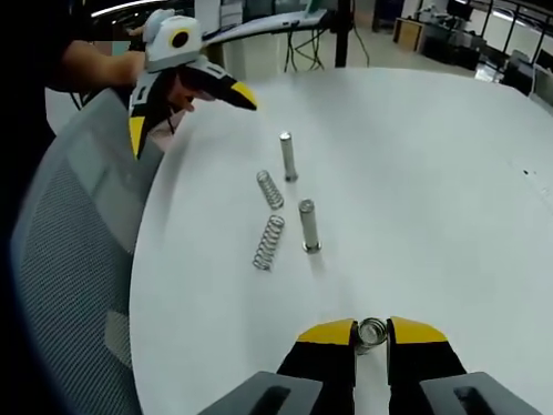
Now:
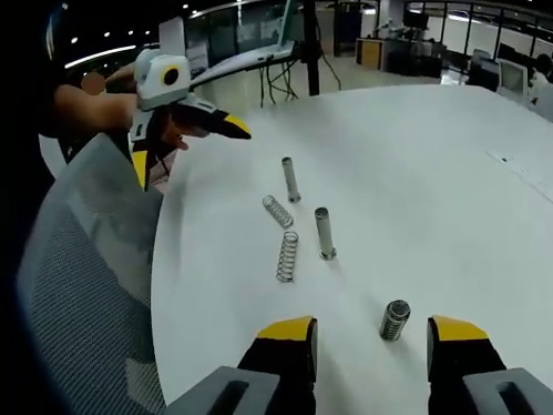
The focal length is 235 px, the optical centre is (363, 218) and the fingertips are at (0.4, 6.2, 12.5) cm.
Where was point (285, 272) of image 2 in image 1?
[263, 260]
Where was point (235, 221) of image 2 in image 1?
[226, 193]
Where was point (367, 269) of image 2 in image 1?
[351, 269]
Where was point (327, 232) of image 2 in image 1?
[312, 226]
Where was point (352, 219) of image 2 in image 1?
[348, 210]
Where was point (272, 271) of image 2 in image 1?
[249, 256]
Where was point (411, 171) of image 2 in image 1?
[424, 166]
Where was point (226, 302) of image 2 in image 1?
[200, 281]
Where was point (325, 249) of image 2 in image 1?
[309, 241]
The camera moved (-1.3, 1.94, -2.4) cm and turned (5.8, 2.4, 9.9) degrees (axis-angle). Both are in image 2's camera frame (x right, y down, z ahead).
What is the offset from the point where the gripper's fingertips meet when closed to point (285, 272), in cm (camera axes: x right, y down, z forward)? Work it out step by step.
In image 1: (263, 260)
Lens distortion: small
Corrected for the turn = (263, 260) rotated by (-5.8, -2.4, -9.9) degrees = (260, 304)
Disparity in y = 304 - 272 = 32 px
Pixels from centre = 304 - 218 = 86 px
Depth = (focal length × move down - pixels from centre × move ahead) / disparity = (235 × 1.94 - 86 × (-2.4)) / 32 = (455.9 - (-206.4)) / 32 = 662.3 / 32 = 20.7 cm
Right of the camera ≈ -7.3 cm
Down from the camera ≈ 5.1 cm
From the fingertips = (right, down, depth) - fingertips = (-7.3, 5.1, 20.7) - (0.4, 6.2, 12.5) = (-7.7, -1.1, 8.2) cm
Between the fingers? no
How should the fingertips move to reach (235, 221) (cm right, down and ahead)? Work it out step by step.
In image 1: (226, 193)
Lens distortion: too large to triangulate
Depth by eye ≈ 25.8 cm
Right of the camera ≈ -15.7 cm
Down from the camera ≈ 0.3 cm
From the fingertips = (right, down, depth) - fingertips = (-15.7, 0.3, 25.8) - (0.4, 6.2, 12.5) = (-16.1, -5.9, 13.3) cm
Between the fingers? no
